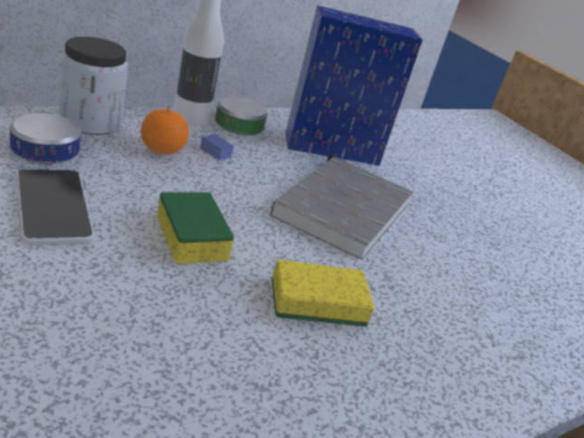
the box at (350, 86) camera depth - 38 in.
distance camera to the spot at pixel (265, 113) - 41 in.
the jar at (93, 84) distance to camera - 34 in.
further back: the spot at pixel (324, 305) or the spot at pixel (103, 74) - The spot at pixel (103, 74).
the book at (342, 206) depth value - 34 in.
